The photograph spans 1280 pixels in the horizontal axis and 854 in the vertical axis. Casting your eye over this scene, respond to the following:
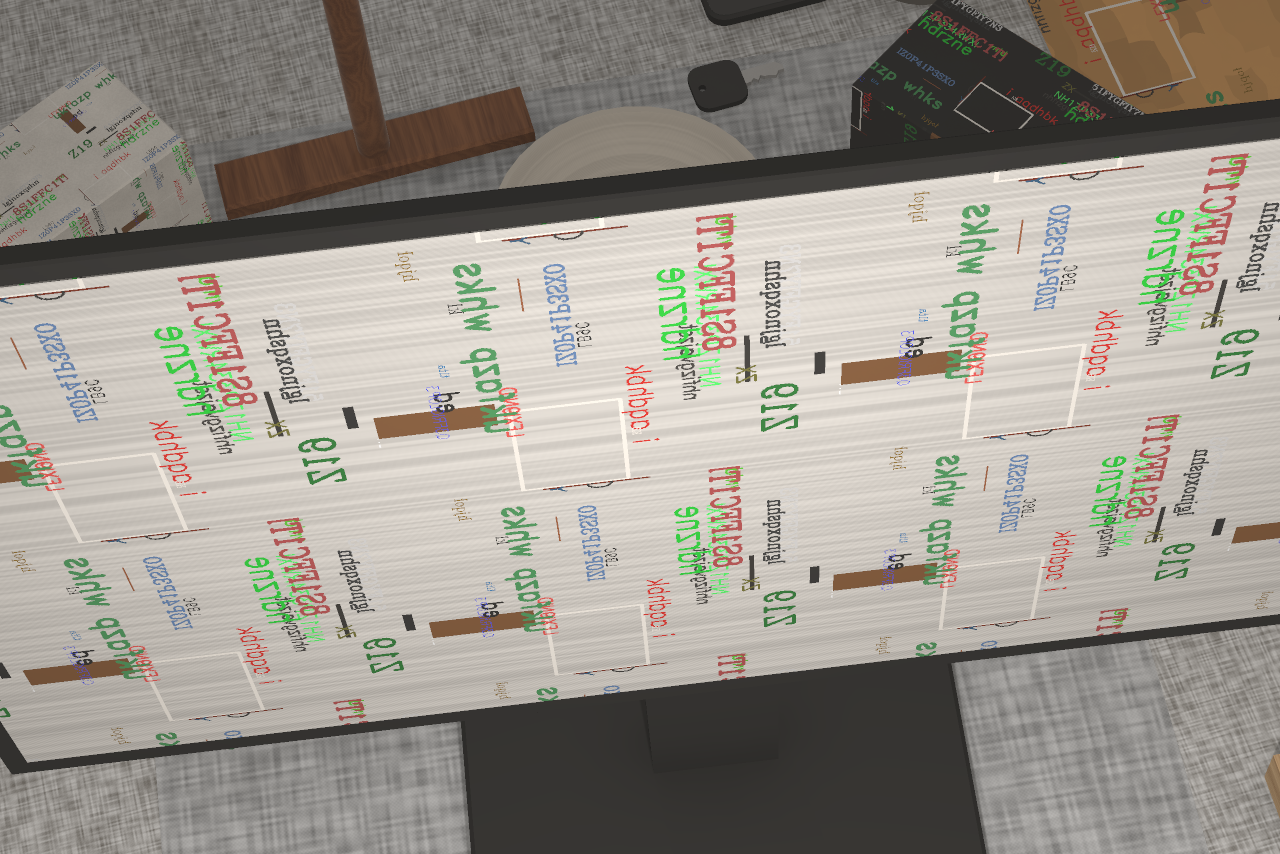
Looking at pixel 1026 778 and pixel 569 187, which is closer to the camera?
pixel 569 187

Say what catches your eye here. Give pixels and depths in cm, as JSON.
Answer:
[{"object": "key", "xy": [726, 83], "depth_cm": 132.9}]

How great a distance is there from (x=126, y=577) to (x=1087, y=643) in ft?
1.265

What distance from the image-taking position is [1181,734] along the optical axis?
3.754 feet

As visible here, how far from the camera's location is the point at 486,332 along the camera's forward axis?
79.4 centimetres

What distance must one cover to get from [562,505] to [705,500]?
0.164ft

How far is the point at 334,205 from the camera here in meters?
1.307

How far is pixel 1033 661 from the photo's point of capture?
1165mm

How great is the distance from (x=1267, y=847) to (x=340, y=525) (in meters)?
0.460

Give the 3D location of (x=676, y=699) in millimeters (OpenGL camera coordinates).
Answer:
(15, -112, -1070)

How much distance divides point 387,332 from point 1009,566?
29.5 cm

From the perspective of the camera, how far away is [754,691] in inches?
42.18

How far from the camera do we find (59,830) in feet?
3.762

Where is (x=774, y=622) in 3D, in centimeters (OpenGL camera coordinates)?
(5.1, -7.5, -99.3)

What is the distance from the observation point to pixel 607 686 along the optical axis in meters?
1.027

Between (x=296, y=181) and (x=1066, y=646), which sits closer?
(x=1066, y=646)

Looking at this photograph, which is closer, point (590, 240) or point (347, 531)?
point (590, 240)

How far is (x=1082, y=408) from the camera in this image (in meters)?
0.875
